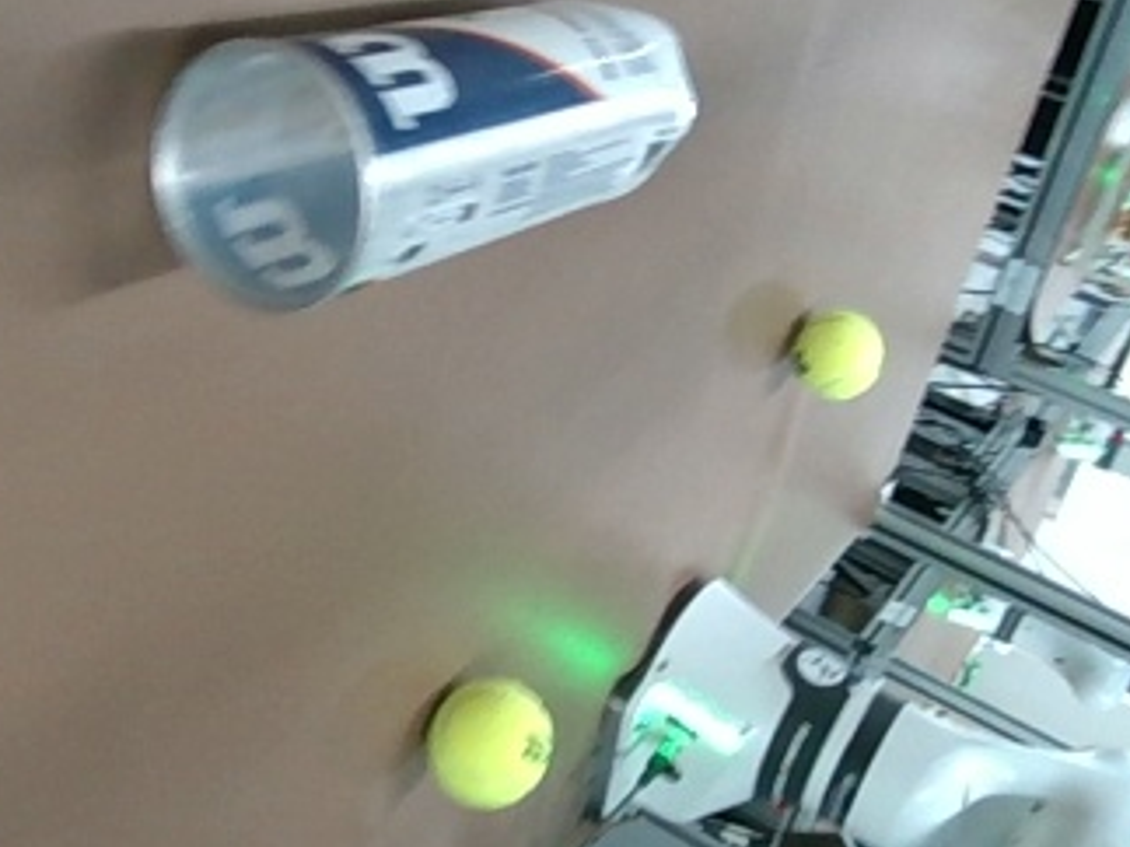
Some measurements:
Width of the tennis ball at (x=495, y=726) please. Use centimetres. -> 6.6 centimetres
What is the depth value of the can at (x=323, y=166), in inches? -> 14.9 inches
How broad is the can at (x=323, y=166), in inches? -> 2.9 inches
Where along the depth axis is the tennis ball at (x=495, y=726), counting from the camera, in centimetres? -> 72.0 centimetres
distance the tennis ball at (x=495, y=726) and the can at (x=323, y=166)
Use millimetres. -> 422 millimetres
